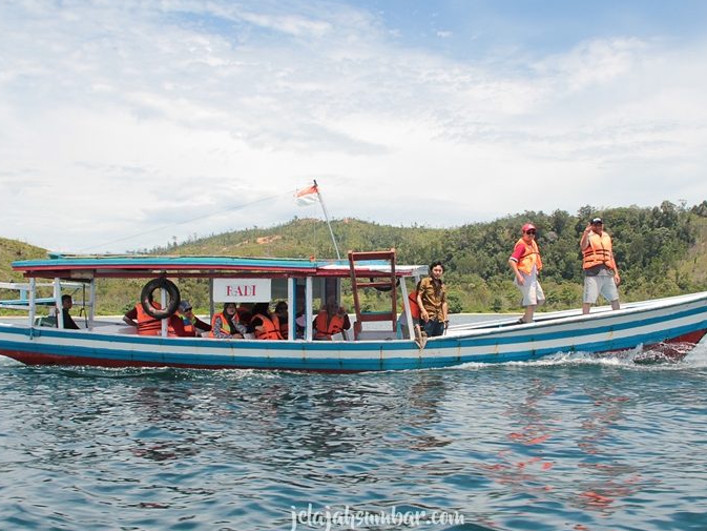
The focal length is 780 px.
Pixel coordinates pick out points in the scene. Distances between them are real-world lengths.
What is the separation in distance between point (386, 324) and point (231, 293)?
12.5ft

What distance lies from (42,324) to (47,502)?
1150cm

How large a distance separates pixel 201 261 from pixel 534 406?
326 inches

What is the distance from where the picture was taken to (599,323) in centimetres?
1699

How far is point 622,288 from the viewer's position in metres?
63.5

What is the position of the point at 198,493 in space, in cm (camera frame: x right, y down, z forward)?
(-166, 243, 837)

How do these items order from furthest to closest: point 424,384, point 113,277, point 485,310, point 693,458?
point 485,310, point 113,277, point 424,384, point 693,458

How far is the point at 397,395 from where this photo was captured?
1418 cm

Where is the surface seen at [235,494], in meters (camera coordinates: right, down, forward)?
(-1.24, 2.42, 8.28)

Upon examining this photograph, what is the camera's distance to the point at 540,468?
353 inches

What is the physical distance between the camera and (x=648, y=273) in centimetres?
6502

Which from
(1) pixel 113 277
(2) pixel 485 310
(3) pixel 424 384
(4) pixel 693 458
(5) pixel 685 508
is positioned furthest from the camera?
(2) pixel 485 310

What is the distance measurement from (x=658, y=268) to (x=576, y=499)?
62252mm

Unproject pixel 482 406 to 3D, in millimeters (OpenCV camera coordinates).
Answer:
(2150, 2343, 12919)

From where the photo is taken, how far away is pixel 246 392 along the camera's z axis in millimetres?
14851

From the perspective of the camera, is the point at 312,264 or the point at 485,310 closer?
the point at 312,264

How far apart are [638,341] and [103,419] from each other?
11.3 meters

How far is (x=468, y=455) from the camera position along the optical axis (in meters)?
9.63

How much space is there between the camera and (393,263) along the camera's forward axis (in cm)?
1665

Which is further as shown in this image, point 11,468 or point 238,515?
point 11,468

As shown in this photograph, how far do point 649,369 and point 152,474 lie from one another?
37.8 ft

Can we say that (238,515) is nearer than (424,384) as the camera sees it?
Yes

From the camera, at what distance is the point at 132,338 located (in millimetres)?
17932
